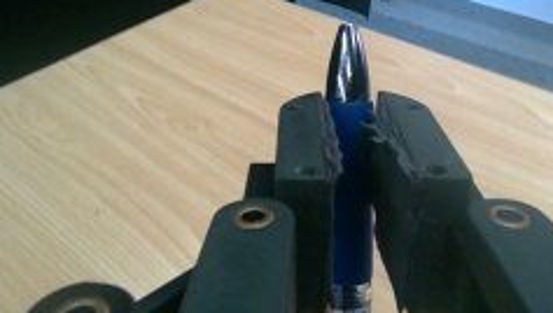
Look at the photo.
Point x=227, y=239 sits 66 millimetres from the camera.
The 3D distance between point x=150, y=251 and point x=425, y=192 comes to 242 millimetres.
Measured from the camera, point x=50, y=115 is 396 millimetres away.
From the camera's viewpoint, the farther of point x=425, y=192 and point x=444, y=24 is point x=444, y=24.
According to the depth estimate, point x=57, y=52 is 1153 millimetres from the camera.
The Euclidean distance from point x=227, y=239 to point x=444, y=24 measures 1889 millimetres.
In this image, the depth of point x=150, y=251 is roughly 292 millimetres.
